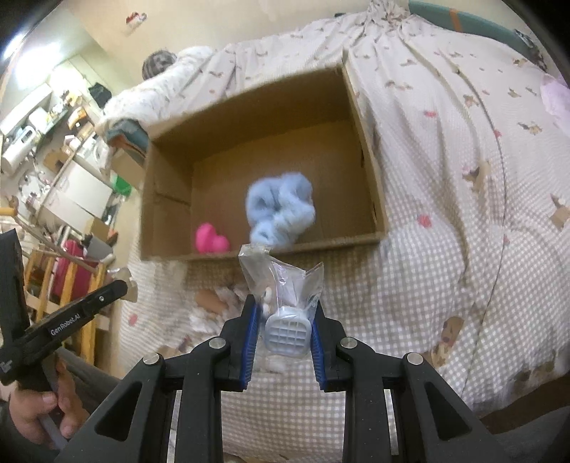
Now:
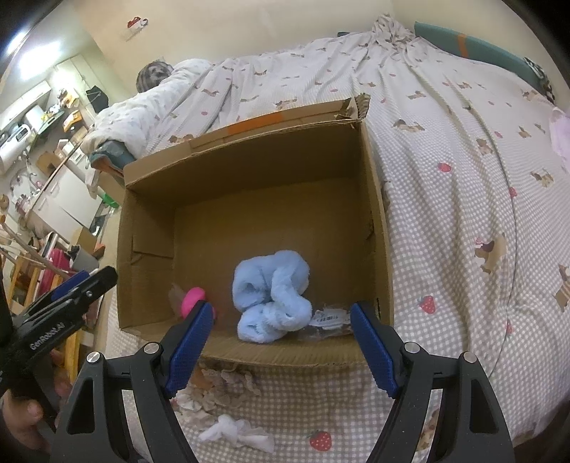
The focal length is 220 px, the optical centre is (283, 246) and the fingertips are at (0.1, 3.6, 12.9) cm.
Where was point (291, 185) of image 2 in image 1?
[294, 130]
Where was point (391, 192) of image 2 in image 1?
[382, 133]
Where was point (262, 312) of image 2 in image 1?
[272, 218]
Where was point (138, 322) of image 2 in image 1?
[158, 253]
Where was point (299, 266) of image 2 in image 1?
[302, 180]
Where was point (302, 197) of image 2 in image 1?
[303, 138]
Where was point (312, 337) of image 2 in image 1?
[316, 238]
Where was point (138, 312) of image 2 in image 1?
[158, 244]
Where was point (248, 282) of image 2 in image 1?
[260, 196]
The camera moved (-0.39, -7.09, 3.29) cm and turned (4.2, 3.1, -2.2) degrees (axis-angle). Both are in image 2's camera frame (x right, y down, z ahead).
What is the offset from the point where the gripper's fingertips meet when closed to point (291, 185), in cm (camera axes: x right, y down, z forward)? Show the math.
Same point in image 1: (294, 130)
Lens distortion: too large to triangulate
Depth by eye ≈ 26.6 cm
Right of the camera ≈ 1.0 cm
Down from the camera ≈ -7.7 cm
Offset = (right, down, depth) - fingertips = (1.0, -7.7, 26.6) - (0.1, 3.6, 12.9) = (0.9, -11.3, 13.7) cm
Would the fingertips close on that exact spot? no
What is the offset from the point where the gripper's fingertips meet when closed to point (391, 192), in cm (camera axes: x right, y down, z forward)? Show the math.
Same point in image 1: (382, 133)
Lens distortion: too large to triangulate
Depth by eye ≈ 25.8 cm
Right of the camera ≈ 14.2 cm
Down from the camera ≈ -7.2 cm
Offset = (right, down, depth) - fingertips = (14.2, -7.2, 25.8) - (0.1, 3.6, 12.9) = (14.1, -10.8, 12.9) cm
Would the fingertips close on that exact spot? no
